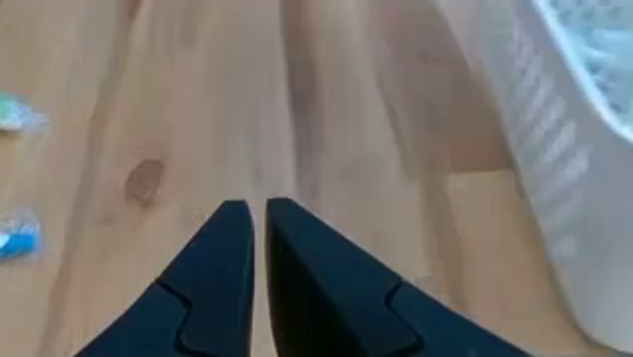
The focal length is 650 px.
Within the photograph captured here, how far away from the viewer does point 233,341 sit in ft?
0.205

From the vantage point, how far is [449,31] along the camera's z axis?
351 millimetres

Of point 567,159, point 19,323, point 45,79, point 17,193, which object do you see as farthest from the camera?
point 45,79

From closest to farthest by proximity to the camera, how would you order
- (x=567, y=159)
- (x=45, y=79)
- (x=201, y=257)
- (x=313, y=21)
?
(x=201, y=257) < (x=567, y=159) < (x=45, y=79) < (x=313, y=21)

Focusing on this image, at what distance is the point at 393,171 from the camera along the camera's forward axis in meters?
0.277

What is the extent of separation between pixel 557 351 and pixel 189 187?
0.145 m

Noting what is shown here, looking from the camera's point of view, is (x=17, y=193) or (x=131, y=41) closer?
(x=17, y=193)

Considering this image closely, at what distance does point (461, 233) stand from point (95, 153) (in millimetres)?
161

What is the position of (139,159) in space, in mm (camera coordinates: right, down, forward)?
(-80, -8, 286)

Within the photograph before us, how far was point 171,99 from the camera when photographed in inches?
12.49

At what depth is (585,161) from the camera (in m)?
0.185

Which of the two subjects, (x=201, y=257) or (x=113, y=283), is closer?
(x=201, y=257)

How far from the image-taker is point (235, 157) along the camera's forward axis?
286 millimetres

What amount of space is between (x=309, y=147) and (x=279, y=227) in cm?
19.6

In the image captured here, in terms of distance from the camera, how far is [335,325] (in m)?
0.070

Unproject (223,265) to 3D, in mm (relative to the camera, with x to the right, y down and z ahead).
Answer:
(-11, 10, 78)

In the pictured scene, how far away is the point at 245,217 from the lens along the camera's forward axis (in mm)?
97

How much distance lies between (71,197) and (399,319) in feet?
0.759

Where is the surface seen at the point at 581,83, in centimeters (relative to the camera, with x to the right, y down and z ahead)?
(6.6, -2.5, 17.6)

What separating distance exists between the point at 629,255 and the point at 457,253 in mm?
70

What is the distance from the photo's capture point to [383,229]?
0.255 metres

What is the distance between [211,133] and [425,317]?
238mm

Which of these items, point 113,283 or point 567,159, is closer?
point 567,159
